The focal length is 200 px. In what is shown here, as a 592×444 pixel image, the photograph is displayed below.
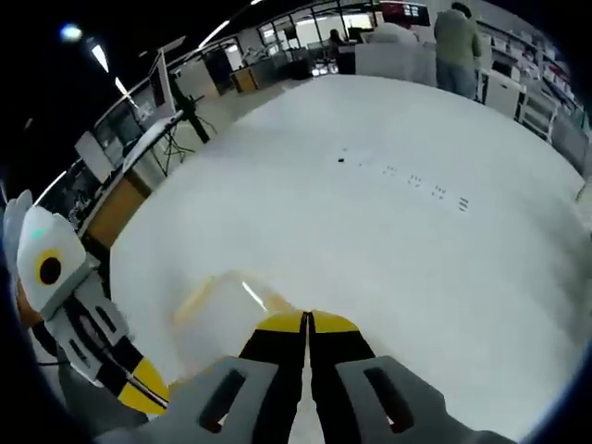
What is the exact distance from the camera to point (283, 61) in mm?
3720

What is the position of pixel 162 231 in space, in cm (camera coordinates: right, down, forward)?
(-31.3, 1.4, 35.2)

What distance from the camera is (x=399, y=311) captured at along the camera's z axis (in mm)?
168

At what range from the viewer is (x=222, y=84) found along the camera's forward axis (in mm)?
4434

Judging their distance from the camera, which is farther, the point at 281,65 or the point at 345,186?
the point at 281,65

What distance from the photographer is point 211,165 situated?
0.451 metres

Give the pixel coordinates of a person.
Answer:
(456,42)

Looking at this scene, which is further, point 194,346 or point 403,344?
point 194,346

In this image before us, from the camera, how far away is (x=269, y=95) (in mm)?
3427

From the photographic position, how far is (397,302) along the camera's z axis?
0.173m

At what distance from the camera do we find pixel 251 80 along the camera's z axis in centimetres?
392.8

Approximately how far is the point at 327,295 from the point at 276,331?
0.410 ft

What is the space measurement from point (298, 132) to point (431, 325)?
0.442 meters

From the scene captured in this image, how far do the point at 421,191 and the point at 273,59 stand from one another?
547.8 centimetres

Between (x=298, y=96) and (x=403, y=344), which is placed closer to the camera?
(x=403, y=344)

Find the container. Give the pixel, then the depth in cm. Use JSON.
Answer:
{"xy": [217, 310], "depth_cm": 21.8}

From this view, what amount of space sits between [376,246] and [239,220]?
0.206 meters

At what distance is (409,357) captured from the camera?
0.136 metres

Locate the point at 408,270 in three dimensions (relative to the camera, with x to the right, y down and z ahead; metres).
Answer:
(0.114, 0.050, 0.189)
